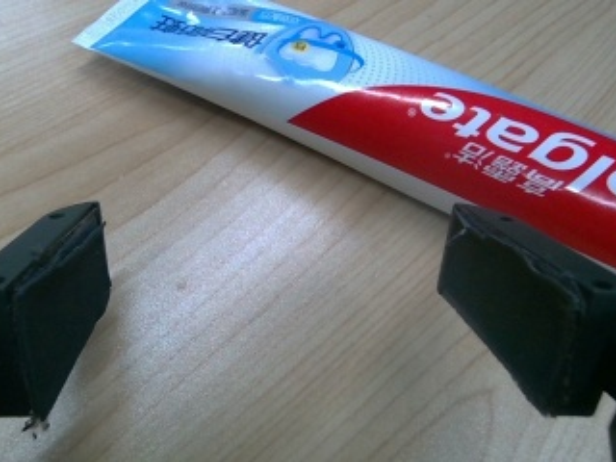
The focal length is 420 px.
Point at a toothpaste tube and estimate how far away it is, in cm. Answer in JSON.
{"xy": [447, 139], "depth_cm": 11.2}
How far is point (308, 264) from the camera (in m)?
0.123
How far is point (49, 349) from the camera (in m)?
0.072
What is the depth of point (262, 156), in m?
0.138
